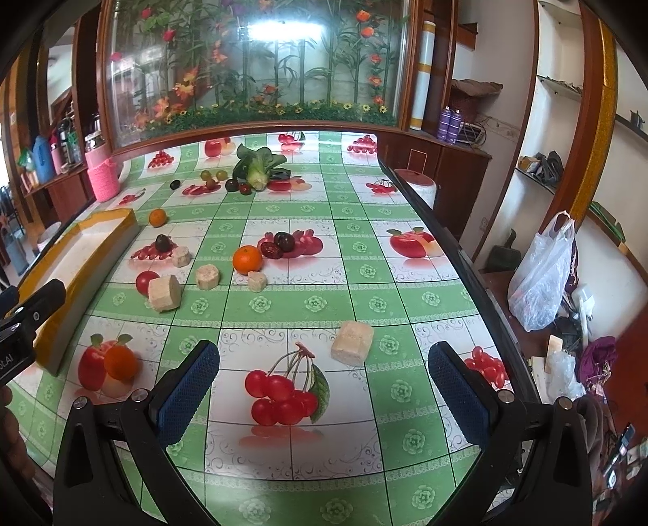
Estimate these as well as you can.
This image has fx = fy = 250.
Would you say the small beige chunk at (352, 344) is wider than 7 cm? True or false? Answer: false
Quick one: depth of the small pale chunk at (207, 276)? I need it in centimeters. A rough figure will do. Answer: 26
